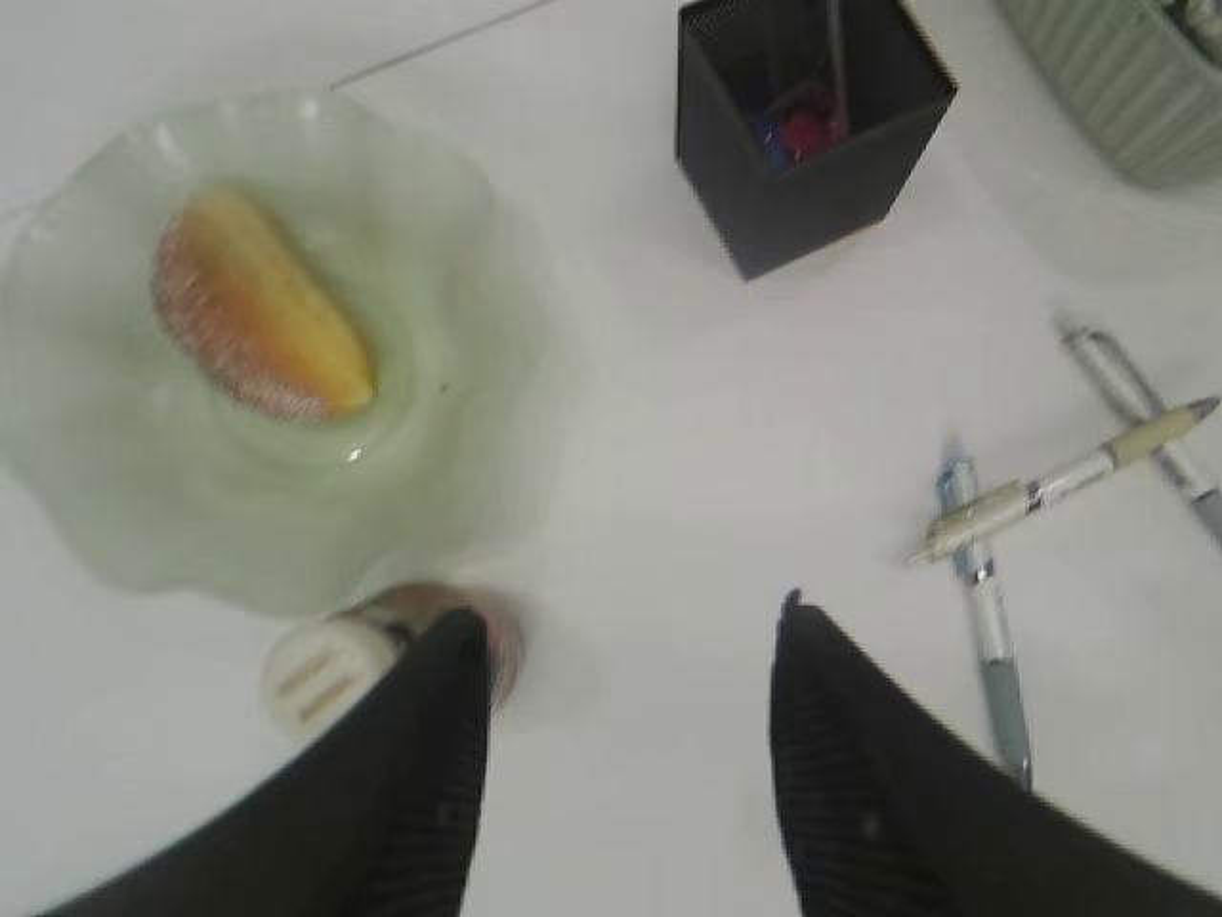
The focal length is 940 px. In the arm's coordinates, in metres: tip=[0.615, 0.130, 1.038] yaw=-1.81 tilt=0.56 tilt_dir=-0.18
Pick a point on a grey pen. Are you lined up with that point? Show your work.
Grey pen: pixel (957, 482)
Going straight down, the gripper lands at: (645, 632)
Error right in the image ~ 0.129 m
Error up in the image ~ 0.062 m
Image right, in the arm's axes = (cos(yaw), sin(yaw)) = (cos(-1.81), sin(-1.81)) = (-0.237, -0.972)
Image up, in the arm's axes = (-sin(yaw), cos(yaw)) = (0.972, -0.237)
Move = error right * image right + error up * image up = 0.129 * (-0.237, -0.972) + 0.062 * (0.972, -0.237) = (0.030, -0.140) m
Goal = tip + move = (0.615, 0.130) + (0.030, -0.140) = (0.645, -0.010) m
Distance to move = sqrt(0.030**2 + (-0.140)**2) = 0.143 m
Lined up (within 0.02 m)? 0.143 >= 0.02, so no
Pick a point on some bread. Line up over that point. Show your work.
Bread: pixel (239, 300)
Going straight down, the gripper lands at: (645, 632)
Error right in the image ~ -0.155 m
Error up in the image ~ 0.124 m
Image right, in the arm's axes = (cos(yaw), sin(yaw)) = (cos(-1.81), sin(-1.81)) = (-0.237, -0.972)
Image up, in the arm's axes = (-sin(yaw), cos(yaw)) = (0.972, -0.237)
Move = error right * image right + error up * image up = -0.155 * (-0.237, -0.972) + 0.124 * (0.972, -0.237) = (0.157, 0.121) m
Goal = tip + move = (0.615, 0.130) + (0.157, 0.121) = (0.772, 0.251) m
Distance to move = sqrt(0.157**2 + 0.121**2) = 0.198 m
Lined up before the move (within 0.02 m)? 0.198 >= 0.02, so no
